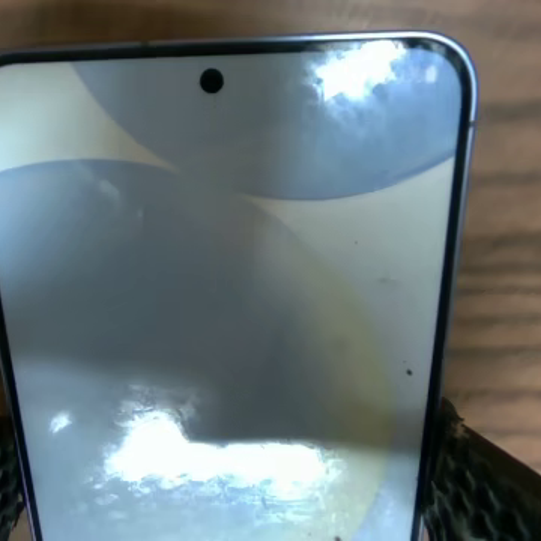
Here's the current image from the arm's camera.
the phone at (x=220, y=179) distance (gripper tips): 5.2 centimeters
